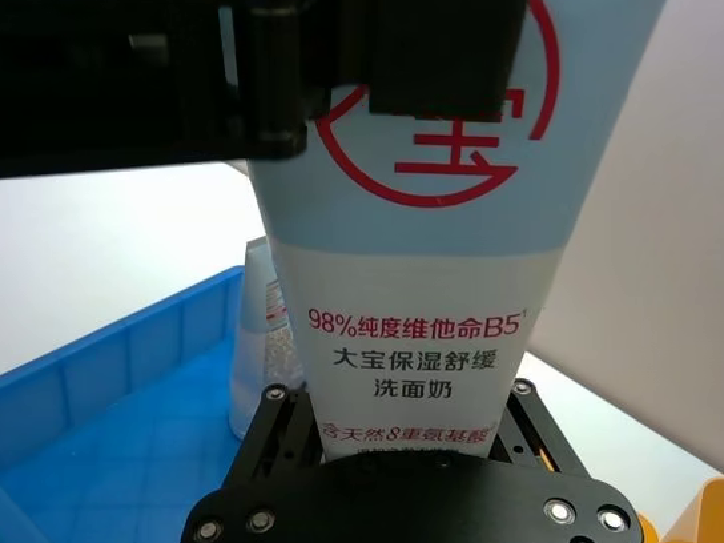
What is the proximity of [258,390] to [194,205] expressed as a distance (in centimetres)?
36.5

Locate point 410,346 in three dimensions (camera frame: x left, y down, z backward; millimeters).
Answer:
(-10, 15, -104)

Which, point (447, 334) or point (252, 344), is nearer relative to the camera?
point (447, 334)

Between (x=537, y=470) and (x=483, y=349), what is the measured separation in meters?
0.036

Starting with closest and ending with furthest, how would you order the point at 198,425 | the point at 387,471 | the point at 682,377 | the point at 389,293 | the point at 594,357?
1. the point at 389,293
2. the point at 387,471
3. the point at 198,425
4. the point at 682,377
5. the point at 594,357

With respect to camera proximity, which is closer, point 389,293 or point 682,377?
point 389,293

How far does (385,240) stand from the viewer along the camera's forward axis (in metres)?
0.090

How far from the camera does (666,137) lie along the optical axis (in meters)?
0.409

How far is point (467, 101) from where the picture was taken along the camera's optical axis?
0.068 m

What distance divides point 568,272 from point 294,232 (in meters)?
0.466

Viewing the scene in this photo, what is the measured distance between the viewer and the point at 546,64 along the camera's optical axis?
0.073 metres

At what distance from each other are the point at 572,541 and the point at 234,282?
373mm

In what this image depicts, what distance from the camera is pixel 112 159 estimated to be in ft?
0.212

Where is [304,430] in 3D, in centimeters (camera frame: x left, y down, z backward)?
(1.5, 4.2, -13.8)

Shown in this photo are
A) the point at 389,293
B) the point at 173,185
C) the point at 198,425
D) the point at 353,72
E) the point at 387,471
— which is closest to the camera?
the point at 353,72

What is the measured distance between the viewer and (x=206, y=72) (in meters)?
0.063

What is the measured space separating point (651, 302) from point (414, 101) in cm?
47.4

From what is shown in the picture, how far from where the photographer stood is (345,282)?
96 millimetres

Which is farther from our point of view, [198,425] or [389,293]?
[198,425]

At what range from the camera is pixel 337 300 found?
0.322 feet

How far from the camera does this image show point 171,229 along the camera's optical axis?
58.9 centimetres

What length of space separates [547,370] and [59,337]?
0.452 m

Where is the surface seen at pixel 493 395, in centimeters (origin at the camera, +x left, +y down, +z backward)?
(-2.9, 2.8, -11.5)
